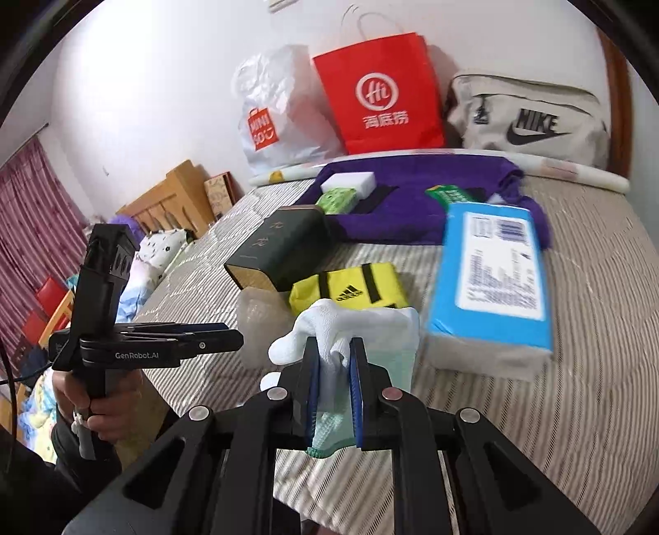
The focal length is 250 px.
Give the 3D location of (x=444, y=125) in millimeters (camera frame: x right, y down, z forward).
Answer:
(227, -321, 419)

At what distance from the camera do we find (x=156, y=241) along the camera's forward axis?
1246 mm

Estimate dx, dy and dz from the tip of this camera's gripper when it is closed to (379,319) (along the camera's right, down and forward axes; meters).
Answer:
(0.024, -0.014, 0.012)

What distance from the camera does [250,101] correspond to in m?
0.47

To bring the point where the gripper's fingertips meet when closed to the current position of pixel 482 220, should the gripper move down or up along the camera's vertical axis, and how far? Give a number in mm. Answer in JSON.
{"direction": "up", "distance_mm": 91}

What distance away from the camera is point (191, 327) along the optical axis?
0.22 m

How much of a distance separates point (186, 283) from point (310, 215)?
279mm

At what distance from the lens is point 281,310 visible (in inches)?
9.78

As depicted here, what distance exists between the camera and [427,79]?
0.34 metres

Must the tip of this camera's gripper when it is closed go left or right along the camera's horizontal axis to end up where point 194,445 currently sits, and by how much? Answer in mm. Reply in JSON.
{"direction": "left", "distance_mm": 39}

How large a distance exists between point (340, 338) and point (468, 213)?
0.18 meters

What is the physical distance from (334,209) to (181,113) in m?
0.90

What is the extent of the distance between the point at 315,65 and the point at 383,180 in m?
0.31

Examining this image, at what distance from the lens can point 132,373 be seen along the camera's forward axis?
152mm

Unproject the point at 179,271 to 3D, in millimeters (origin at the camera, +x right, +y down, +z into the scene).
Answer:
(-323, -19, 456)

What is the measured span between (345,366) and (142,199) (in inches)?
63.24

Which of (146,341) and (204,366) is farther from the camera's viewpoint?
(204,366)

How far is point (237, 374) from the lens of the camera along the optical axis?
240 millimetres

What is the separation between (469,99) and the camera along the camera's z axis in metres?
0.34

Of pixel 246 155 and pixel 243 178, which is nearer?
pixel 246 155

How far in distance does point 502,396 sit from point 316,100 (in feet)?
2.08

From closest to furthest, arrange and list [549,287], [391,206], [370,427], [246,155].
1. [370,427]
2. [549,287]
3. [391,206]
4. [246,155]

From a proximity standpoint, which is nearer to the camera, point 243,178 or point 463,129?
point 463,129

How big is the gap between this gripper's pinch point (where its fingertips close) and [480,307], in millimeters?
96

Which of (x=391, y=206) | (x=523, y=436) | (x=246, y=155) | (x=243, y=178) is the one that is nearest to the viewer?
(x=523, y=436)

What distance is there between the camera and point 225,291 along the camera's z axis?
349 millimetres

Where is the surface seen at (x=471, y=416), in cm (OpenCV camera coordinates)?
(4.2, 4.2, 6.2)
